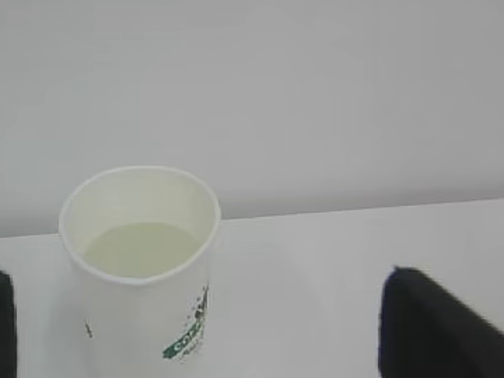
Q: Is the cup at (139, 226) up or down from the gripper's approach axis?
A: Down.
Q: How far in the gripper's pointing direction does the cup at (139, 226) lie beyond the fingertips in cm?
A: 24.7 centimeters.
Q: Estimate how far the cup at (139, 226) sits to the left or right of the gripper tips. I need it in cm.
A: Left 3.0 centimeters.
